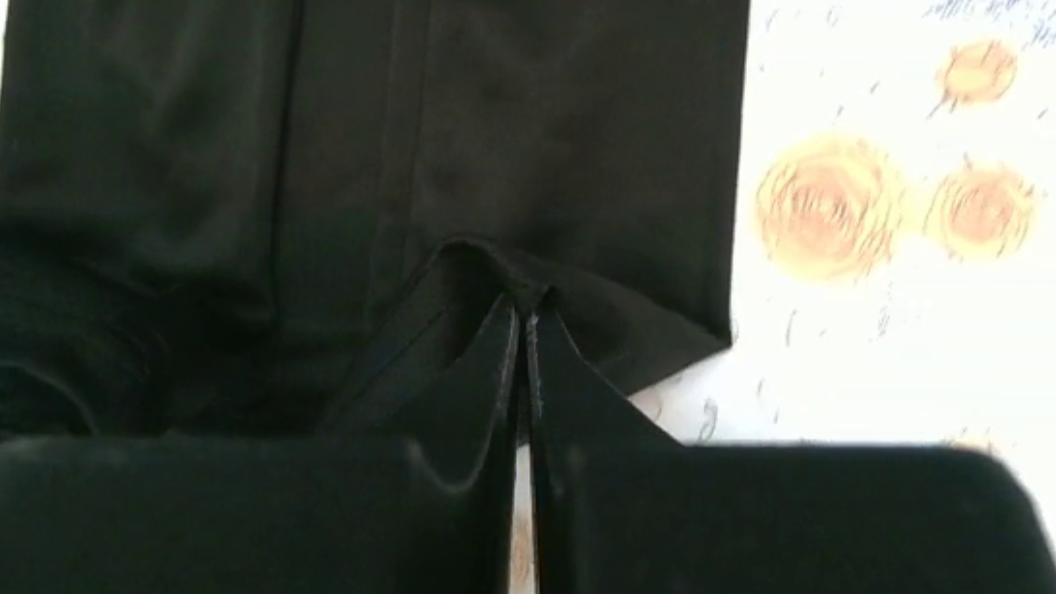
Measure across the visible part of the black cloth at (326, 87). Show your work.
Physical size ≈ 23.6 cm
Edges: (2, 87), (739, 87)
Apparent size = 739 - 2 = 737 px
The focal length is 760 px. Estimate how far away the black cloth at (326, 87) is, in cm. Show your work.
Depth = focal length * physical size / apparent size = 760 * 23.6 / 737 = 24.3 cm
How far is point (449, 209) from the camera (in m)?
0.222
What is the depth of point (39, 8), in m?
0.245
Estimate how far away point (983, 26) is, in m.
0.211
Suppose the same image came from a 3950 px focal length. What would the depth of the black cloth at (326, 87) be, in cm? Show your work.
Depth = focal length * physical size / apparent size = 3950 * 23.6 / 737 = 126.5 cm
